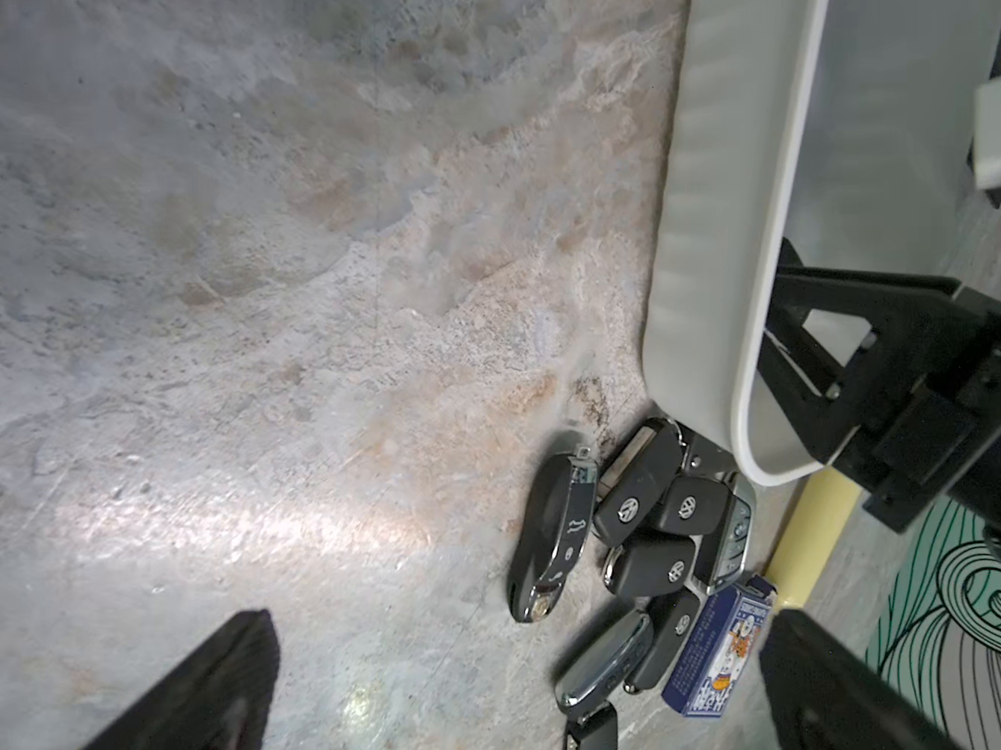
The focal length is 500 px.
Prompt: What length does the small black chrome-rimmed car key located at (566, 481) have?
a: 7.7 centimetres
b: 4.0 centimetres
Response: a

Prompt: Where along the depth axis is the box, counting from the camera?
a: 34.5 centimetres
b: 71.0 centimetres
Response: a

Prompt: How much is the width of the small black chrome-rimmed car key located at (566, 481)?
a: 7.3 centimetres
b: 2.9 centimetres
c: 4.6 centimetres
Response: b

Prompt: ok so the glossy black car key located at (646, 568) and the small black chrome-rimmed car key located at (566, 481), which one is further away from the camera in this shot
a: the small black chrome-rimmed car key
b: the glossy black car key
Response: b

